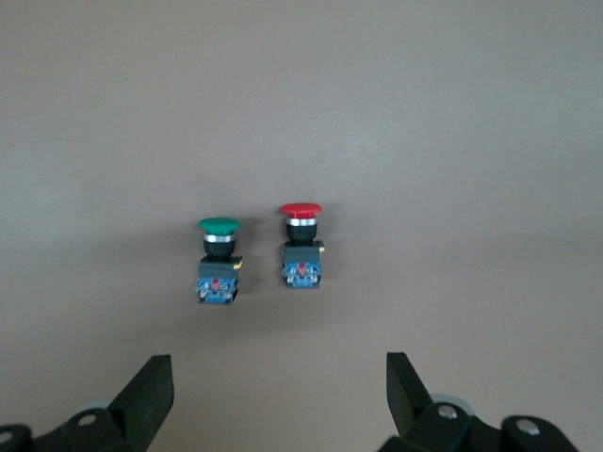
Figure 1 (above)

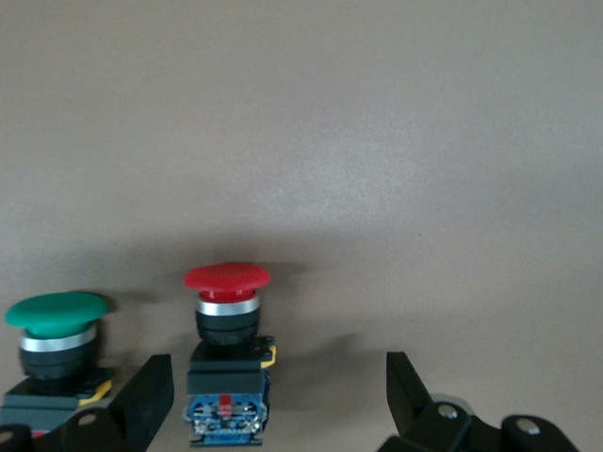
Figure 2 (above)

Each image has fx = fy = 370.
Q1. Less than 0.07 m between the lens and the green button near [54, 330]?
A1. No.

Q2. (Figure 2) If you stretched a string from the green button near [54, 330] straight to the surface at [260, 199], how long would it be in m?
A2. Around 0.111 m.

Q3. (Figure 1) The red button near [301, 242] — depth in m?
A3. Around 0.347 m.

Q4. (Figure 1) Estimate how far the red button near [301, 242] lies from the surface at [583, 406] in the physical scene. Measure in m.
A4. Around 0.365 m.

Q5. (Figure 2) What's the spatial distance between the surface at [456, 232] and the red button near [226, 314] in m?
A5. Around 0.125 m.

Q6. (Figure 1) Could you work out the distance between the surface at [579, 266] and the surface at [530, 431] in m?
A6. Around 0.370 m.

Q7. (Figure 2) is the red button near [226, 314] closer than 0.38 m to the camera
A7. Yes.

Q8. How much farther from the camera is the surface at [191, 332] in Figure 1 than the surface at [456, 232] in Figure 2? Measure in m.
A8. 0.183 m.

